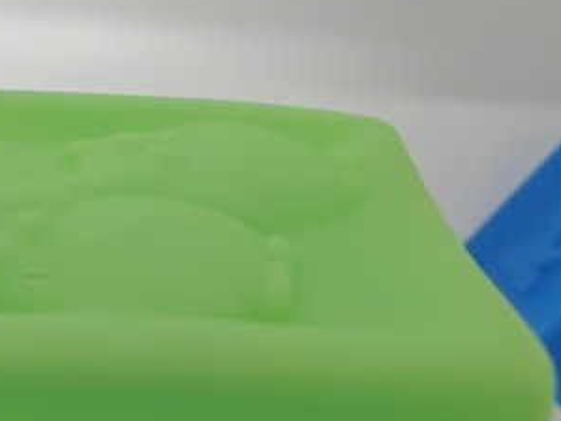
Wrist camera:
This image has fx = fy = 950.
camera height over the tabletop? ~248 millimetres
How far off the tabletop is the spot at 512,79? ~0 millimetres
